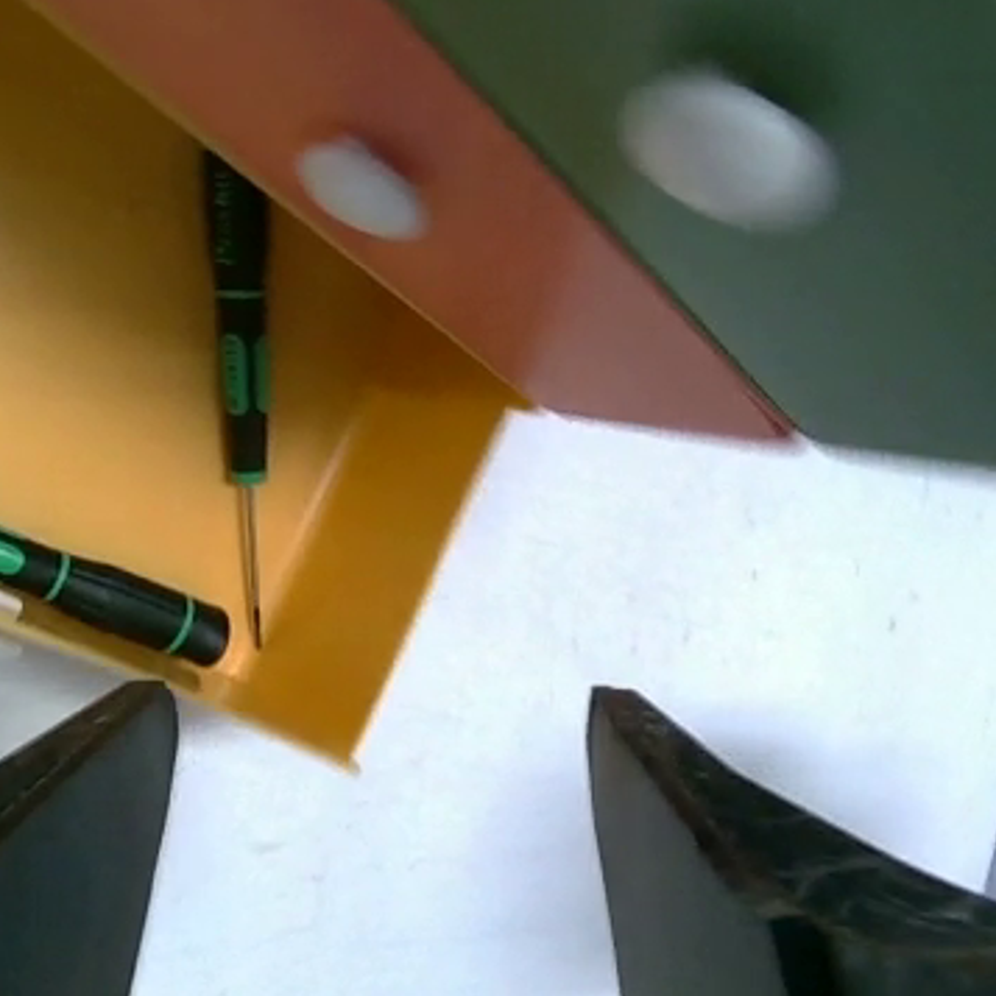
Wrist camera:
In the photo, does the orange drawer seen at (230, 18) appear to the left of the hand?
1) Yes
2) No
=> 1)
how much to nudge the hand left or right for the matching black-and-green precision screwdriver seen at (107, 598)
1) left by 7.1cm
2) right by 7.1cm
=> 1)
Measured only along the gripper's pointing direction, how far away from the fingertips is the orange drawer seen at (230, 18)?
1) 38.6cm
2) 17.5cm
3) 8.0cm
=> 3)
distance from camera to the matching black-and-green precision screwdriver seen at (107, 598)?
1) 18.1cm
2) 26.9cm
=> 2)
